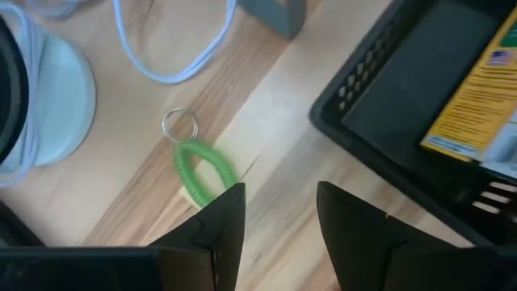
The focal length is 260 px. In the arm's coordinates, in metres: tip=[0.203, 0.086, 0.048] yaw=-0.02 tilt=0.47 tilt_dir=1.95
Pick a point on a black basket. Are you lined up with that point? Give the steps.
Black basket: pixel (404, 121)
Spot straight below the gripper: (294, 185)
Error right in the image: about 0.066 m
Error up in the image: about 0.038 m
Image right, in the arm's axes = (cos(yaw), sin(yaw)) = (cos(-0.02), sin(-0.02)) = (1.000, -0.020)
Image up, in the arm's axes = (-sin(yaw), cos(yaw)) = (0.020, 1.000)
Move = error right * image right + error up * image up = 0.066 * (1.000, -0.020) + 0.038 * (0.020, 1.000) = (0.067, 0.037) m
New position = tip + move = (0.203, 0.086) + (0.067, 0.037) = (0.270, 0.123) m
Length of the move = sqrt(0.067^2 + 0.037^2) = 0.077 m
Lined up (within 0.02 m)? 0.077 >= 0.02, so no
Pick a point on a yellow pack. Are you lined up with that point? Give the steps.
Yellow pack: pixel (485, 90)
Spot straight below the gripper: (294, 185)
Error right in the image: about 0.101 m
Error up in the image: about 0.050 m
Image right, in the arm's axes = (cos(yaw), sin(yaw)) = (cos(-0.02), sin(-0.02)) = (1.000, -0.020)
Image up, in the arm's axes = (-sin(yaw), cos(yaw)) = (0.020, 1.000)
Move = error right * image right + error up * image up = 0.101 * (1.000, -0.020) + 0.050 * (0.020, 1.000) = (0.102, 0.048) m
New position = tip + move = (0.203, 0.086) + (0.102, 0.048) = (0.305, 0.134) m
Length of the move = sqrt(0.102^2 + 0.048^2) = 0.113 m
Lined up (within 0.02 m)? 0.113 >= 0.02, so no
